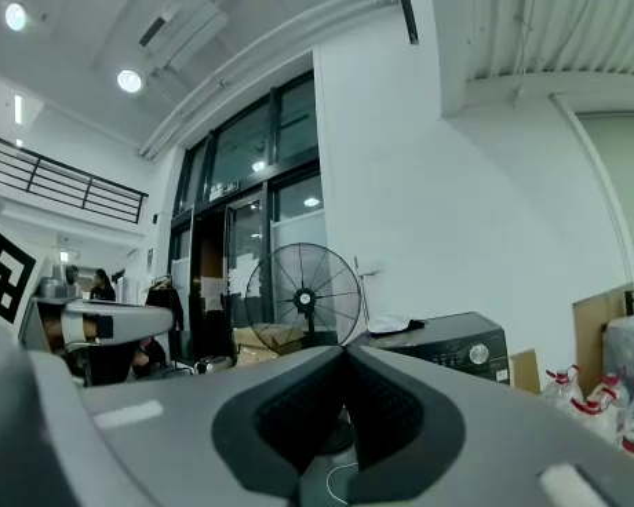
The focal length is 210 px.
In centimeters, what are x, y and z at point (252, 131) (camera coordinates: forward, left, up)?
(310.8, 109.6, 197.9)

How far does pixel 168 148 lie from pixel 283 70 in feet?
10.788

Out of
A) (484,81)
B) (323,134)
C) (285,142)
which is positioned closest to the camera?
(484,81)

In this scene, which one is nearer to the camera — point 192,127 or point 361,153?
point 361,153

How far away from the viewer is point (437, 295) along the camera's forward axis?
122.1 centimetres

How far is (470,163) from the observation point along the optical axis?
1.194 meters

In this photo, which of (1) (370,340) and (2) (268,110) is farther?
(2) (268,110)

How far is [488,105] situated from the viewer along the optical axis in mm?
1133

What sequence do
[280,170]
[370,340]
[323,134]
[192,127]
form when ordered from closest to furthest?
[370,340] → [323,134] → [280,170] → [192,127]

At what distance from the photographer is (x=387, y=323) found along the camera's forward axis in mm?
881

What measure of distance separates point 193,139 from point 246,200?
8.712 feet

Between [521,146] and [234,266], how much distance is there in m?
3.200

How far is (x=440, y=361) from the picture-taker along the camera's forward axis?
1.824 ft

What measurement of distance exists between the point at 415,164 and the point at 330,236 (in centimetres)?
89.0

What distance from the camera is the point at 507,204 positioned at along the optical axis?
1.039 metres

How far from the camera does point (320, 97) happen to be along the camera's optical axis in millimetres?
2021

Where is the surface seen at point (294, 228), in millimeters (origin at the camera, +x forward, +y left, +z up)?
(2303, 254, 281)

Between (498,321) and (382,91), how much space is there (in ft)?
7.226

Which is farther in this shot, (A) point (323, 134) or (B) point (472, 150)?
(A) point (323, 134)

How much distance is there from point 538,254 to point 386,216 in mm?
1102

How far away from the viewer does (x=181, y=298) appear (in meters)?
3.330

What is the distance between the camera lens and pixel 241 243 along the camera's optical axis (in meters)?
2.665

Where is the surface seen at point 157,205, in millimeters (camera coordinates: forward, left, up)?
(3814, 3318, 943)
